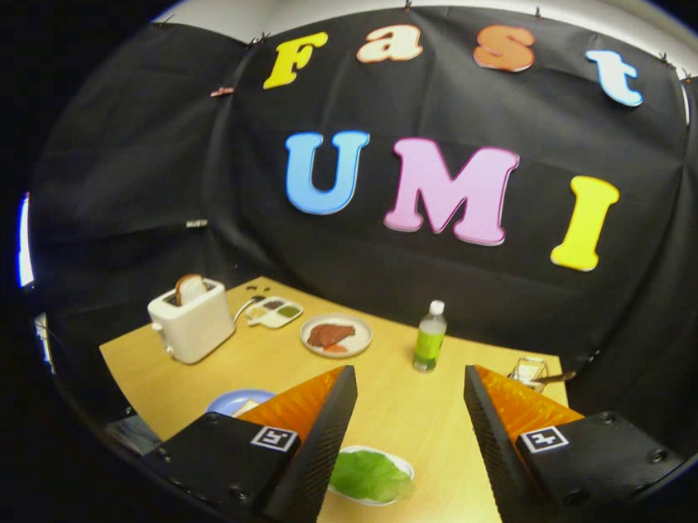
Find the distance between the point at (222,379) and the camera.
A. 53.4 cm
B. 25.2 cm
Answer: A
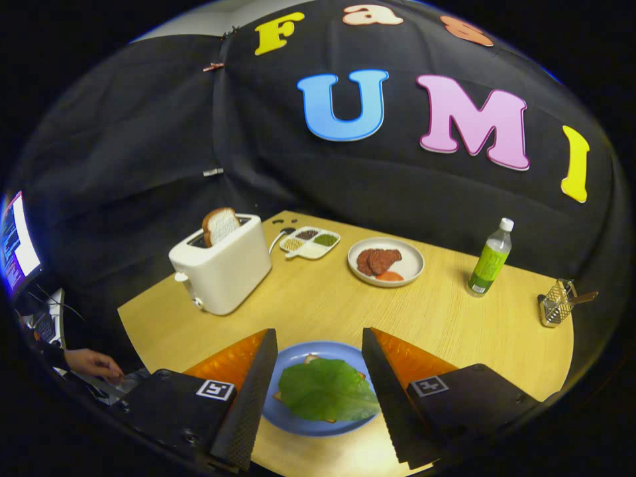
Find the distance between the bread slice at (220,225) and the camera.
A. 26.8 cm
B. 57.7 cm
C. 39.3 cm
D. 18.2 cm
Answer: C
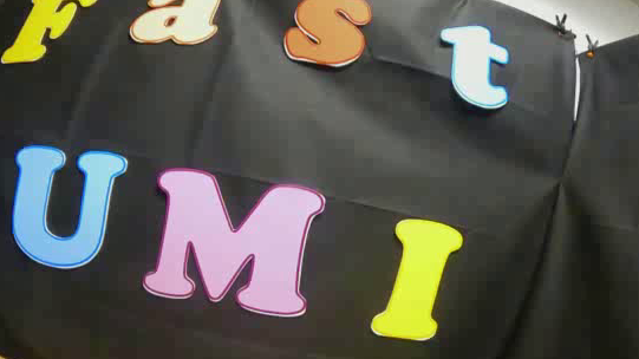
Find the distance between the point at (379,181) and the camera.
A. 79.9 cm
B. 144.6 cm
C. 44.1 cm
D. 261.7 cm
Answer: A
